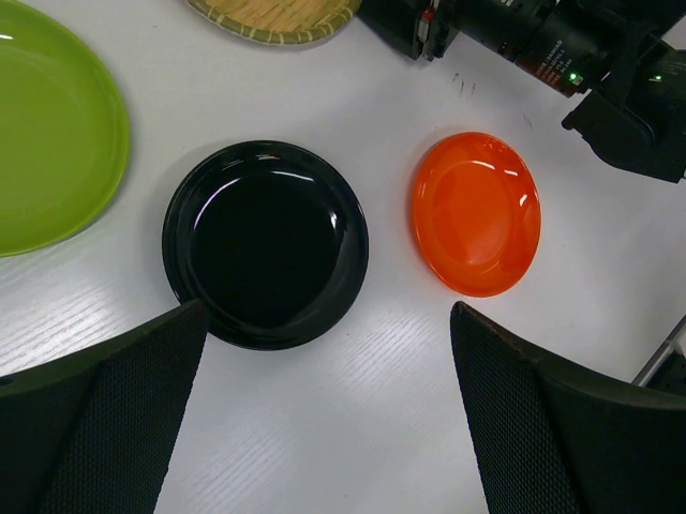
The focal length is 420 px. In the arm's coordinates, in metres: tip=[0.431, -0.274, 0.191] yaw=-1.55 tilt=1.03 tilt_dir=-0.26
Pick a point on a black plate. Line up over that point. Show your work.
Black plate: pixel (265, 240)
Spot straight below the gripper: (237, 302)
Error right in the picture ≈ 0.018 m
Error up in the picture ≈ 0.046 m
Picture right, in the arm's axes = (cos(yaw), sin(yaw)) = (cos(-1.55), sin(-1.55)) = (0.021, -1.000)
Picture up, in the arm's axes = (-sin(yaw), cos(yaw)) = (1.000, 0.021)
Move = error right * picture right + error up * picture up = 0.018 * (0.021, -1.000) + 0.046 * (1.000, 0.021) = (0.046, -0.017) m
New position = tip + move = (0.431, -0.274) + (0.046, -0.017) = (0.477, -0.291) m
Length of the move = sqrt(0.046^2 + (-0.017)^2) = 0.049 m
Lined up before moving (within 0.02 m)? 0.049 >= 0.02, so no
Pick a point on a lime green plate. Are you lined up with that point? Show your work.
Lime green plate: pixel (62, 111)
Spot straight below the gripper: (237, 302)
Error right in the picture ≈ -0.113 m
Error up in the picture ≈ 0.116 m
Picture right, in the arm's axes = (cos(yaw), sin(yaw)) = (cos(-1.55), sin(-1.55)) = (0.021, -1.000)
Picture up, in the arm's axes = (-sin(yaw), cos(yaw)) = (1.000, 0.021)
Move = error right * picture right + error up * picture up = -0.113 * (0.021, -1.000) + 0.116 * (1.000, 0.021) = (0.114, 0.115) m
New position = tip + move = (0.431, -0.274) + (0.114, 0.115) = (0.545, -0.159) m
Length of the move = sqrt(0.114^2 + 0.115^2) = 0.162 m
Lined up (within 0.02 m)? 0.162 >= 0.02, so no
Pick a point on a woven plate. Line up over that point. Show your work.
Woven plate: pixel (270, 21)
Spot straight below the gripper: (237, 302)
Error right in the picture ≈ 0.013 m
Error up in the picture ≈ 0.205 m
Picture right, in the arm's axes = (cos(yaw), sin(yaw)) = (cos(-1.55), sin(-1.55)) = (0.021, -1.000)
Picture up, in the arm's axes = (-sin(yaw), cos(yaw)) = (1.000, 0.021)
Move = error right * picture right + error up * picture up = 0.013 * (0.021, -1.000) + 0.205 * (1.000, 0.021) = (0.205, -0.009) m
New position = tip + move = (0.431, -0.274) + (0.205, -0.009) = (0.636, -0.283) m
Length of the move = sqrt(0.205^2 + (-0.009)^2) = 0.205 m
Lined up before moving (within 0.02 m)? 0.205 >= 0.02, so no
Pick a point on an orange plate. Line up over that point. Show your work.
Orange plate: pixel (475, 195)
Spot straight below the gripper: (237, 302)
Error right in the picture ≈ 0.217 m
Error up in the picture ≈ 0.102 m
Picture right, in the arm's axes = (cos(yaw), sin(yaw)) = (cos(-1.55), sin(-1.55)) = (0.021, -1.000)
Picture up, in the arm's axes = (-sin(yaw), cos(yaw)) = (1.000, 0.021)
Move = error right * picture right + error up * picture up = 0.217 * (0.021, -1.000) + 0.102 * (1.000, 0.021) = (0.107, -0.215) m
New position = tip + move = (0.431, -0.274) + (0.107, -0.215) = (0.538, -0.489) m
Length of the move = sqrt(0.107^2 + (-0.215)^2) = 0.240 m
Lined up before moving (within 0.02 m)? 0.240 >= 0.02, so no
